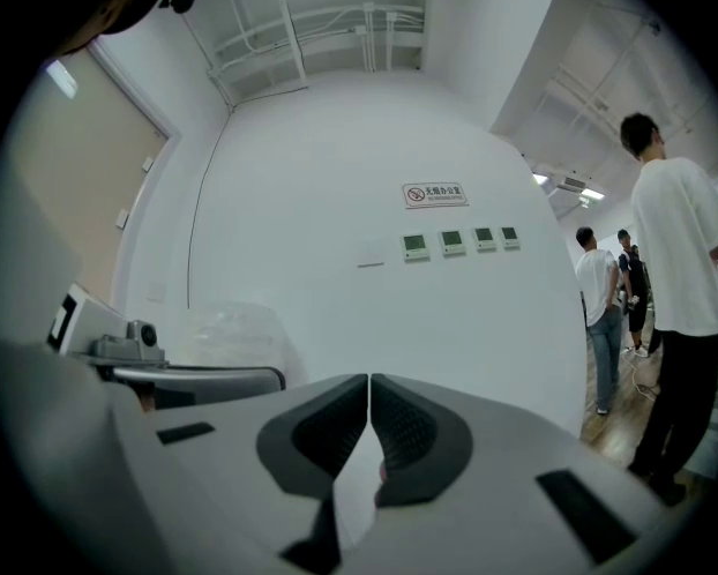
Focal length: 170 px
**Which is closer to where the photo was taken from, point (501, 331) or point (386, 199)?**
Point (501, 331).

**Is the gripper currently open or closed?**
The gripper is closed, with the tips of its two black fingers touching or nearly touching.

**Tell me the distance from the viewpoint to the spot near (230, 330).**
Approx. 31.2 cm.

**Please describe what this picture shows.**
The picture shows a fisheye view over a grey gripper with black fingers, facing a white wall that bears a no-smoking sign and a row of four small panels with dark screens, with a door to the left and several people standing in a room to the right.

